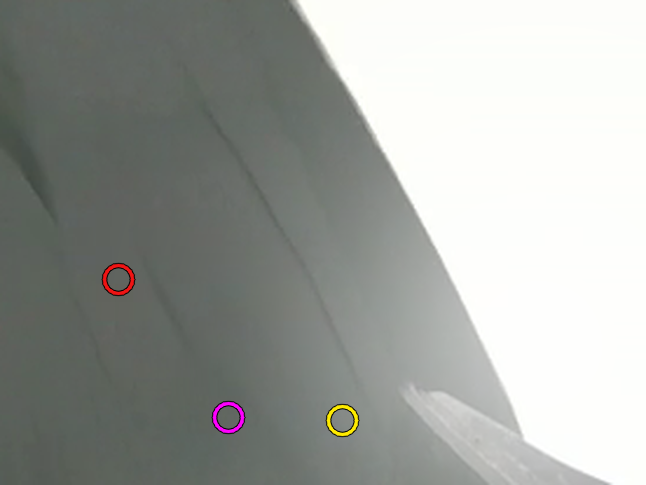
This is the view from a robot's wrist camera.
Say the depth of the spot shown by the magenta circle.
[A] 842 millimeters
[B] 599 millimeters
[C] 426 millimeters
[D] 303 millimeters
[D] 303 millimeters
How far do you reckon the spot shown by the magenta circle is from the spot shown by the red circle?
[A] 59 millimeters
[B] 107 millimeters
[A] 59 millimeters
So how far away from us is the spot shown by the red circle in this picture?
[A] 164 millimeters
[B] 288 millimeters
[B] 288 millimeters
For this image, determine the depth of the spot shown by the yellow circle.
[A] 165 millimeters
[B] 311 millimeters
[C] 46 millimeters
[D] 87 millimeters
[B] 311 millimeters
